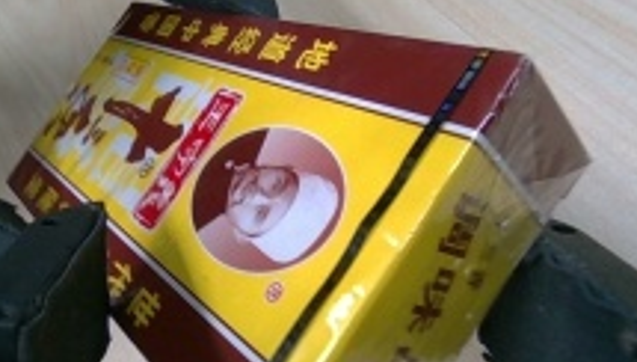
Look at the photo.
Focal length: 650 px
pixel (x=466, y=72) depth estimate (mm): 67
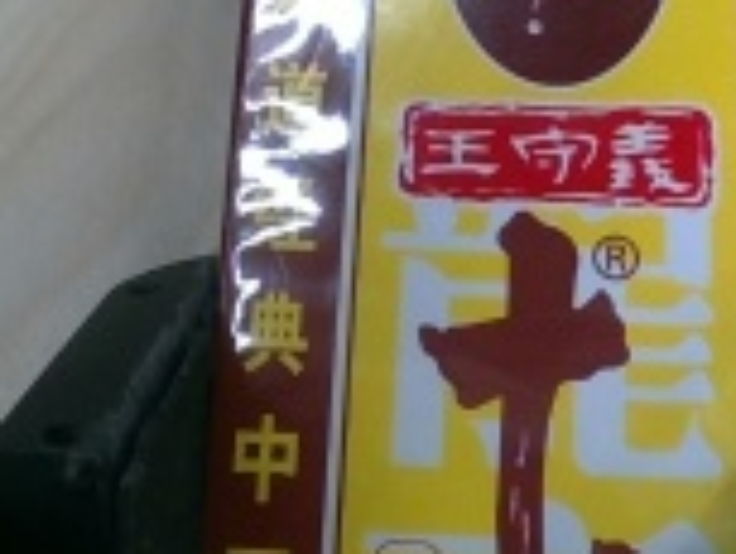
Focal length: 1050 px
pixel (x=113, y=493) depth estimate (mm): 65
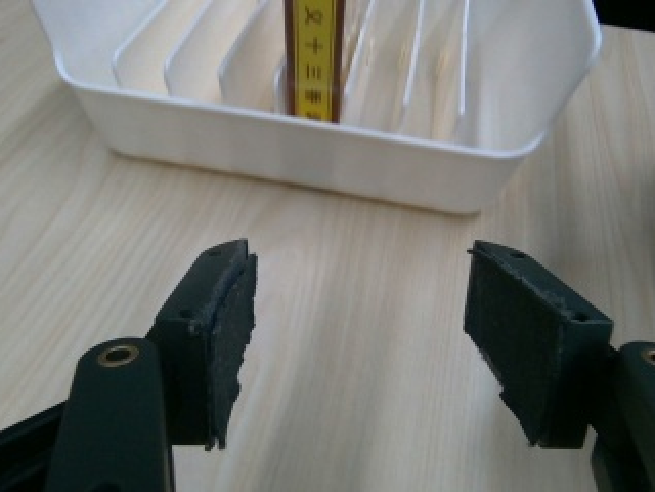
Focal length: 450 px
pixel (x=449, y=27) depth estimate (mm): 274
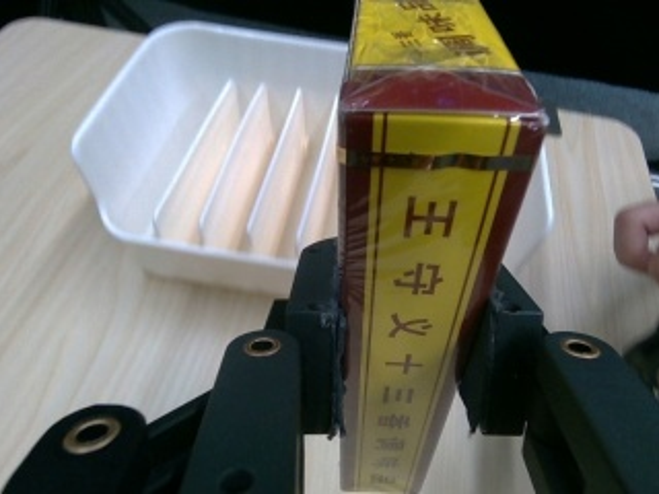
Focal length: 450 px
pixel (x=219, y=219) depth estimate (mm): 256
